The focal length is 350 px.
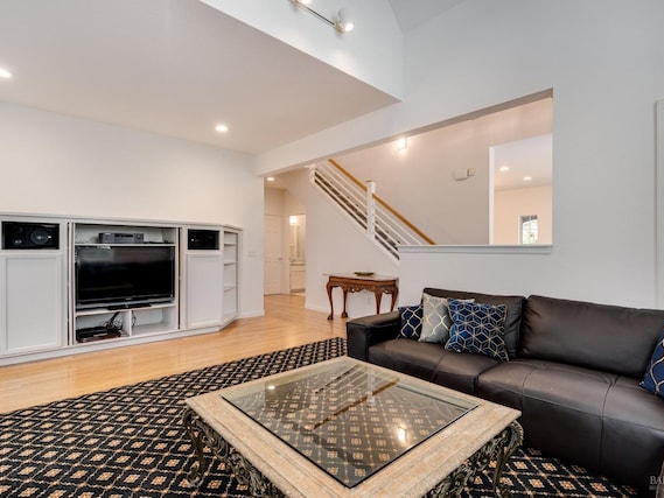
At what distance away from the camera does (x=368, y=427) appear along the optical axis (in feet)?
5.02

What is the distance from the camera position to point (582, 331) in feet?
7.76

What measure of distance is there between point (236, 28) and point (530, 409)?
122 inches

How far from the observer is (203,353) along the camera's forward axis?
149 inches

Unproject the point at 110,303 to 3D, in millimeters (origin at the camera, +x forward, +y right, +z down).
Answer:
(4005, -2605, 644)

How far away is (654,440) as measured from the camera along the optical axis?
5.34 ft

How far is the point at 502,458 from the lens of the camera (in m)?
1.60

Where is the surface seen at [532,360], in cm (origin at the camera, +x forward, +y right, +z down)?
(243, 135, 76)

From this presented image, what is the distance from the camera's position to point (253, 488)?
123cm

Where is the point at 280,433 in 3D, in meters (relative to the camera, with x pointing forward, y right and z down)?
(1.42, -0.21, 0.75)

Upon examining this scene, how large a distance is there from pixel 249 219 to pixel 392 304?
2.73 metres

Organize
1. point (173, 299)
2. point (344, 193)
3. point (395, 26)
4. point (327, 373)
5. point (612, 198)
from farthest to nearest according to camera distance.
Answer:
1. point (344, 193)
2. point (173, 299)
3. point (395, 26)
4. point (612, 198)
5. point (327, 373)

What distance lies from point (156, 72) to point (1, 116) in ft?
6.93

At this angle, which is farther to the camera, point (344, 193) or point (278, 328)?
point (344, 193)

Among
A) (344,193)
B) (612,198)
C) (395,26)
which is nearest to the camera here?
(612,198)

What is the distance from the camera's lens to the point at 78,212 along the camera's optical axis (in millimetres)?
4217

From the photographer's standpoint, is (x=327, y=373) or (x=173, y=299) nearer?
(x=327, y=373)

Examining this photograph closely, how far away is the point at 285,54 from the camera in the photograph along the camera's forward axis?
2.85 meters

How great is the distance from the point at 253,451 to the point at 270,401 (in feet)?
1.57

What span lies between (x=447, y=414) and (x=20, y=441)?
2.44m

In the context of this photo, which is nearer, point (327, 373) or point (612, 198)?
point (327, 373)

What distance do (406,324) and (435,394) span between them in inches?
46.3

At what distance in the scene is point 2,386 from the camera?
2831 mm
